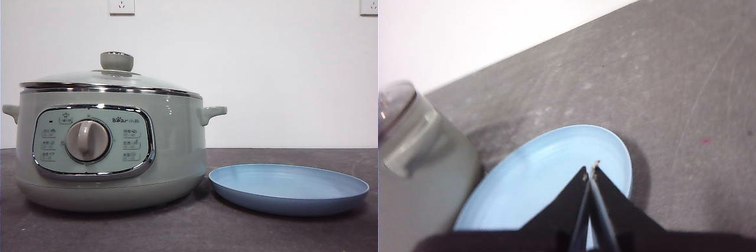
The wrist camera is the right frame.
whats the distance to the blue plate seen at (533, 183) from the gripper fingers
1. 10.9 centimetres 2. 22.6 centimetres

2.

